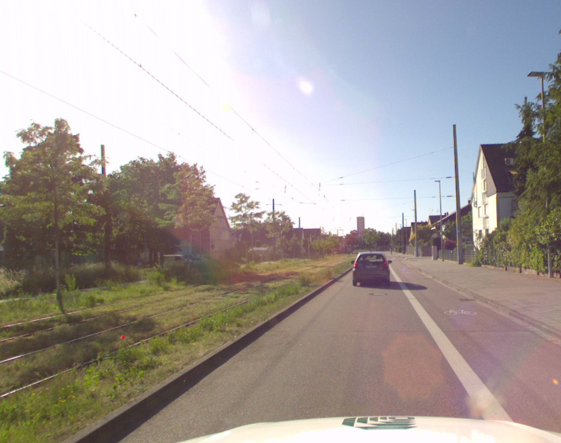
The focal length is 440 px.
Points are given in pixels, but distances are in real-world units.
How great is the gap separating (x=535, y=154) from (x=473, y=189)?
37039 millimetres

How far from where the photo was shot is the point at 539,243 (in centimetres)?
1720

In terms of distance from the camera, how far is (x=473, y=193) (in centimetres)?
5268

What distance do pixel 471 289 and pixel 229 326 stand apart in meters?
9.59

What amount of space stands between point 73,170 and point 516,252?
20.3 meters

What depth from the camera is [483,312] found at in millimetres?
9962

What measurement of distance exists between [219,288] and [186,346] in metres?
13.0

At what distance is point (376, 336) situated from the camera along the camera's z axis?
7590mm

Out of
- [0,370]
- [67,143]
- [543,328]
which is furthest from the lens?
[67,143]

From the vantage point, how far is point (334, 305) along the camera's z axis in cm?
1241

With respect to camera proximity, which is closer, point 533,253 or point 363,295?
point 363,295

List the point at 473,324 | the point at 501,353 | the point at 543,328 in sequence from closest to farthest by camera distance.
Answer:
the point at 501,353
the point at 543,328
the point at 473,324

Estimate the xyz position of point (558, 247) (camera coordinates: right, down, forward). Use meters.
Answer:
(10.80, 0.96, 15.47)

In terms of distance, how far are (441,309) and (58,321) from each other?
9.28m

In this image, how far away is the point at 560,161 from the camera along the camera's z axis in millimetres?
11795

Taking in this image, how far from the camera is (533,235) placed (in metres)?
17.0

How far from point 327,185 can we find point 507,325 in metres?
31.3

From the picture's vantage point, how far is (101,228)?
41.6m

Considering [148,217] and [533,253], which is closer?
[533,253]

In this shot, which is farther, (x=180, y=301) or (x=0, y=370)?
(x=180, y=301)

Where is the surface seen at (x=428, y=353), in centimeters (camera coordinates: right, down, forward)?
(220, 193, 619)

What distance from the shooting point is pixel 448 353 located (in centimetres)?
607

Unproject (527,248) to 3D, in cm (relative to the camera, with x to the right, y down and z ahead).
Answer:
(1190, 128, 1945)
